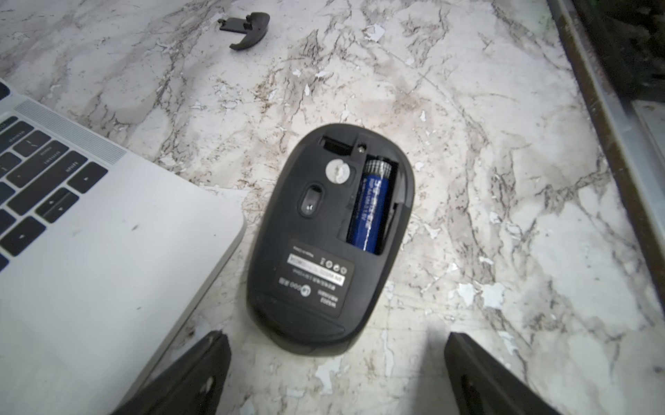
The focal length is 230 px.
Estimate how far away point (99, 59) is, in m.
0.200
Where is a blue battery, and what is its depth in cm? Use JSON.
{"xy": [375, 182], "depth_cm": 11.0}
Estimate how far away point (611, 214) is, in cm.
12.6
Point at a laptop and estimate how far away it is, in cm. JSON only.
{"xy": [118, 241], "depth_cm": 11.8}
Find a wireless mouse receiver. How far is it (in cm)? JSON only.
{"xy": [338, 211], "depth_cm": 10.6}
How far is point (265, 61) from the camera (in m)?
0.194
